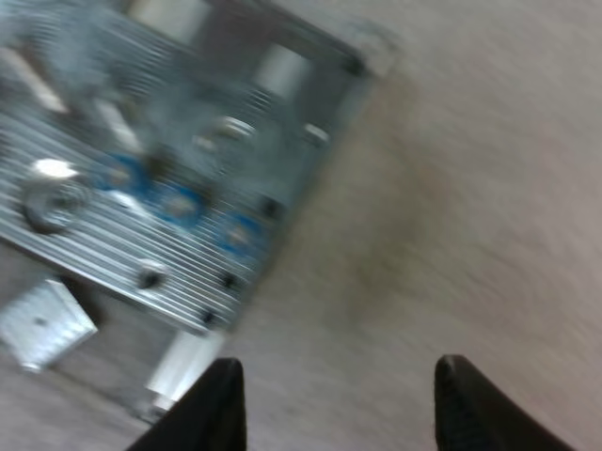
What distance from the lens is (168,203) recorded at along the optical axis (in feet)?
1.00

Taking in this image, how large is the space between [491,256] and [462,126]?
3.55 inches

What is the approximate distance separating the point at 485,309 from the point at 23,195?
0.28 m

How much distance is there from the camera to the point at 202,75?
31.5cm

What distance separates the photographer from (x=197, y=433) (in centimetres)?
8.0

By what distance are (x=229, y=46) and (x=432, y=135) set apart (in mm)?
149

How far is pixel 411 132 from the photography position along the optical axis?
1.268 feet

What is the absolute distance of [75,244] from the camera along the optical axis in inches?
11.78

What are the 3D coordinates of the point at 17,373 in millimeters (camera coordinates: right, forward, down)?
(-172, 342, 82)

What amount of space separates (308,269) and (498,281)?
127mm

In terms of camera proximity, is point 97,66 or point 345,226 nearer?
point 97,66

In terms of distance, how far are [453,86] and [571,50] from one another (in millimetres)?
91

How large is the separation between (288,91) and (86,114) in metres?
0.11

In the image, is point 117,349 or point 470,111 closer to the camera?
point 117,349

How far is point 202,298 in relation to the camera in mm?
303

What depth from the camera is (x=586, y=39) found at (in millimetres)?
409

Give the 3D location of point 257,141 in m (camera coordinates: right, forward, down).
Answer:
(-0.028, 0.315, -0.052)

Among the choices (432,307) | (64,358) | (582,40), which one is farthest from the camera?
(582,40)

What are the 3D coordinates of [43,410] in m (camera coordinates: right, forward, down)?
(-0.156, 0.342, 0.104)

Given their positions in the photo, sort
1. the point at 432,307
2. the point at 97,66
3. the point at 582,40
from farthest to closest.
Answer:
the point at 582,40, the point at 432,307, the point at 97,66

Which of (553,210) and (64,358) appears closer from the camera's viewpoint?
(64,358)

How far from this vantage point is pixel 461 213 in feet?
1.26

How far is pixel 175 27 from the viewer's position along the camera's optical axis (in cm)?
32.8
